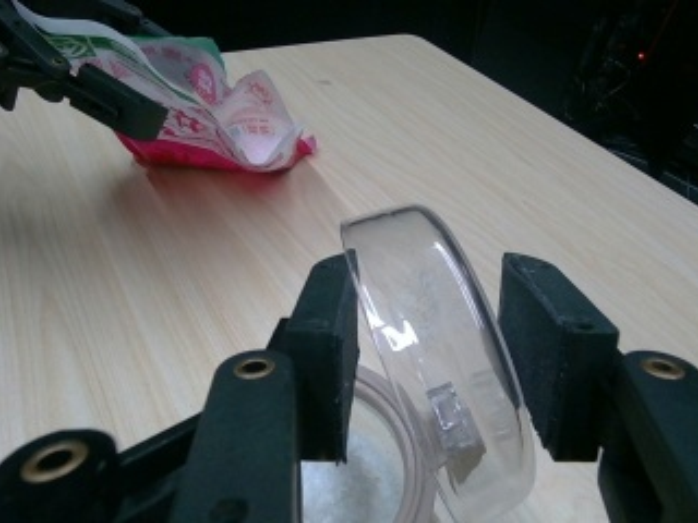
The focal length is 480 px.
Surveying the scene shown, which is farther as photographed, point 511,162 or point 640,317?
point 511,162

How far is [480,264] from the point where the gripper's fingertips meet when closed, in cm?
25.6

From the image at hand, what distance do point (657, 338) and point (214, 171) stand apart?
0.367 metres

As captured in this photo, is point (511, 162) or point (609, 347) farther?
point (511, 162)

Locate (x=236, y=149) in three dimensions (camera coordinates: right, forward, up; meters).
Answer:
(-0.080, 0.351, 0.081)

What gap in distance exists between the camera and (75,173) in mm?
392

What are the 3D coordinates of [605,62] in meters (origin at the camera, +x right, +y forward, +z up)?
(0.959, 1.688, 0.749)

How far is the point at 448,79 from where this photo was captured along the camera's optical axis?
0.596m

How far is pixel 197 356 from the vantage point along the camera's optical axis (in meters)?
0.280

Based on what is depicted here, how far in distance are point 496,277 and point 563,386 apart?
28.2cm

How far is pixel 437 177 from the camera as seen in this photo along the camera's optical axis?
43.4cm

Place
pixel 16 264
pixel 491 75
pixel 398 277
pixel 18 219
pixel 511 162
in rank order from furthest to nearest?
1. pixel 491 75
2. pixel 511 162
3. pixel 18 219
4. pixel 16 264
5. pixel 398 277

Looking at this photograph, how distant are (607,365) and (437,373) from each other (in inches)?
1.15

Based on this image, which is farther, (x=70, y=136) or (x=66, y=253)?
(x=70, y=136)

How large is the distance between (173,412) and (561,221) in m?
0.335

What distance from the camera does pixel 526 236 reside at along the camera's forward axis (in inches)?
15.08

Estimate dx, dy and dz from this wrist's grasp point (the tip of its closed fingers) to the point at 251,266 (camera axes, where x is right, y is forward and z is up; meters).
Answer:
(-0.085, 0.223, 0.003)

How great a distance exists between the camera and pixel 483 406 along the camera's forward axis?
8.5 centimetres

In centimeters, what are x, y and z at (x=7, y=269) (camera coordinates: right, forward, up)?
(-21.4, 31.6, -0.5)

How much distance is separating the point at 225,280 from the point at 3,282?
0.131 meters

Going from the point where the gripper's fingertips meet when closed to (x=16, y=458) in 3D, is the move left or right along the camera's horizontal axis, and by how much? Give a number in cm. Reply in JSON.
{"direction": "left", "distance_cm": 5.6}

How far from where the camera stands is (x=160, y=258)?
1.092ft

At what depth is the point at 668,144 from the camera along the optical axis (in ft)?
4.852

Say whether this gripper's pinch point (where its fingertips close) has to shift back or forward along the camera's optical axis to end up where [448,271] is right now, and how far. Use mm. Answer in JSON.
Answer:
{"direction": "back", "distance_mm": 20}

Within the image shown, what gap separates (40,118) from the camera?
44.4cm

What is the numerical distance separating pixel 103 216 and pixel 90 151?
0.300ft

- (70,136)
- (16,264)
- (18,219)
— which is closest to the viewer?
(16,264)
